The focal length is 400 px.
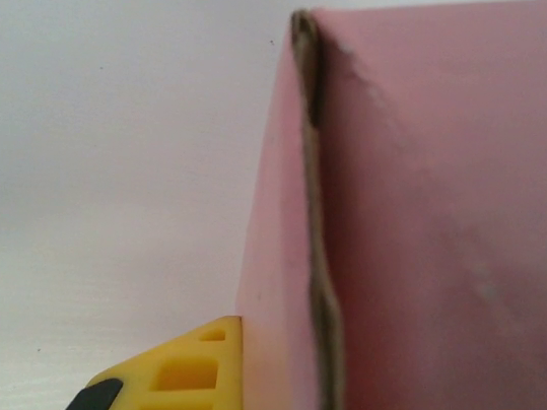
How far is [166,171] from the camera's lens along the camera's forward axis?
0.222 metres

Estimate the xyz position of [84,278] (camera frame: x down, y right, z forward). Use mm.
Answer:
(36, -93, 193)

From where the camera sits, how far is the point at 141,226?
8.28 inches

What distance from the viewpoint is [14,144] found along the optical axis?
0.189 m

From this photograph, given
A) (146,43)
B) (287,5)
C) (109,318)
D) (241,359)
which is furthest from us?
(287,5)

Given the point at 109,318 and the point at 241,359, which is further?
the point at 109,318

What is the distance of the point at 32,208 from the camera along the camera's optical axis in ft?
0.615

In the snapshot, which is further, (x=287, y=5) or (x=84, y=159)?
(x=287, y=5)

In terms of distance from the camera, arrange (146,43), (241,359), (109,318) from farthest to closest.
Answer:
(146,43), (109,318), (241,359)

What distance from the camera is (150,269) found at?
20.8 centimetres

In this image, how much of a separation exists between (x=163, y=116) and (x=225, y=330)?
172 mm

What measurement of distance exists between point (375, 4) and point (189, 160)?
0.223 m

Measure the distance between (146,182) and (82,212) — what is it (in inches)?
1.43

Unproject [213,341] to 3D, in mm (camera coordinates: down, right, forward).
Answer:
(26, -12, 78)

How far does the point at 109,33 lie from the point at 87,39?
13 millimetres

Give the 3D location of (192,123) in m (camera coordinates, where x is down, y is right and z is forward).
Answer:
(-0.049, -0.049, 0.235)

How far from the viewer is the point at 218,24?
256 millimetres

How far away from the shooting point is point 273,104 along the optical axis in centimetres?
25.9

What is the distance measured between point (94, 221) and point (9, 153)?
5.2 cm

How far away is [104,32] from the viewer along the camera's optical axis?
219mm

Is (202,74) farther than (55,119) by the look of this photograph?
Yes

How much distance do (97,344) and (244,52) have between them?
0.639 feet

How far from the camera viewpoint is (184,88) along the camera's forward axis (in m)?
0.236
